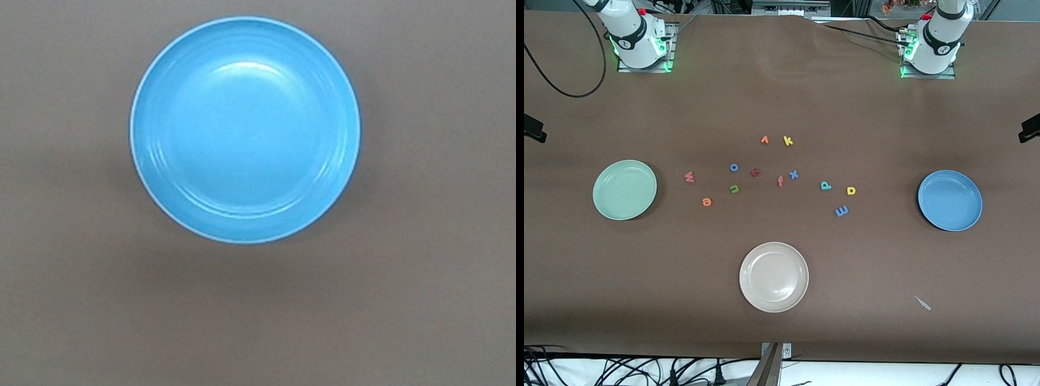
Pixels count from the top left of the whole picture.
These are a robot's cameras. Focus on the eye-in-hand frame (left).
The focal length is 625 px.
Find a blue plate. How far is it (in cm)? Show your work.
Pixel: (245, 127)
Edges: (164, 49), (326, 211)
Size in the image = √((326 - 164)² + (211 - 49)²) = 229 px
Real size ≈ 19.8 cm
Distance = focal length · real size / size in the image = 625 · 19.8 / 229 = 54.0 cm
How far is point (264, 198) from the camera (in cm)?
56.1
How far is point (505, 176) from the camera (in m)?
0.57
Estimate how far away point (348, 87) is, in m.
0.53
